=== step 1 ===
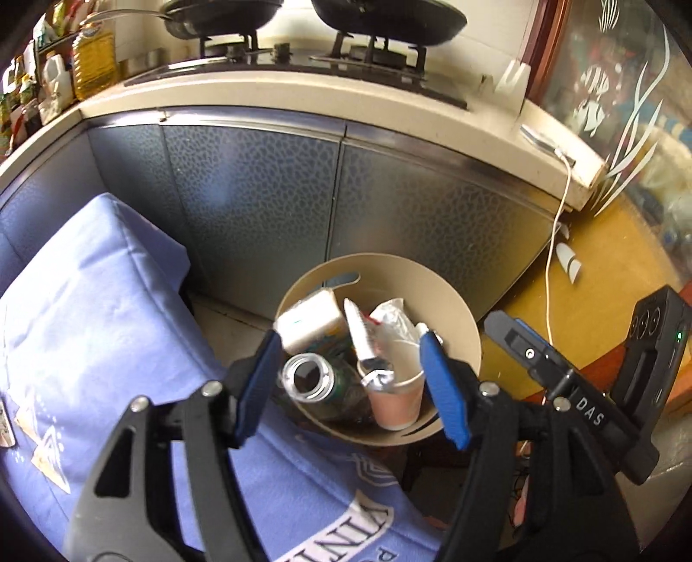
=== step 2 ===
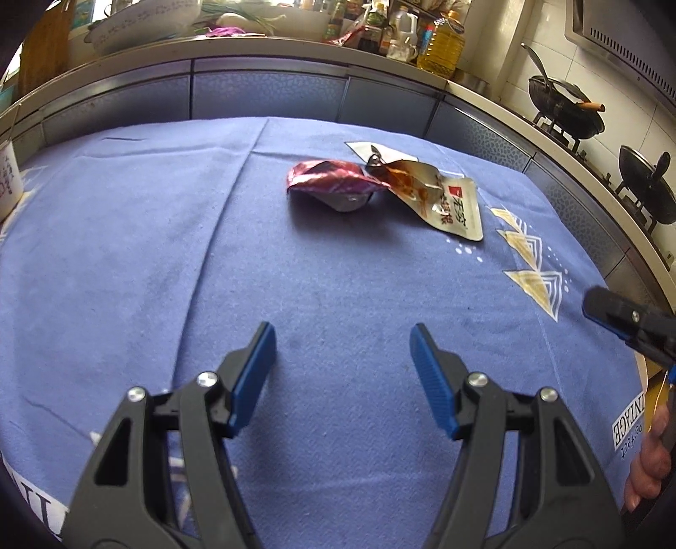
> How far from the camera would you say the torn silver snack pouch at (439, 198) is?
about 227 mm
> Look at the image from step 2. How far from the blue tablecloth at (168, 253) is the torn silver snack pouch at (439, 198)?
about 226 mm
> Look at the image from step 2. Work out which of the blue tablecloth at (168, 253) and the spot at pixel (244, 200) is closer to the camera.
the blue tablecloth at (168, 253)
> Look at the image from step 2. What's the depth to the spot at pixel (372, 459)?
about 97 mm
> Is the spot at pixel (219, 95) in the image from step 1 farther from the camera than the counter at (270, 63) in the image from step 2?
no
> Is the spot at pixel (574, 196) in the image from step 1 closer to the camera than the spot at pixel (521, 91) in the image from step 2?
yes
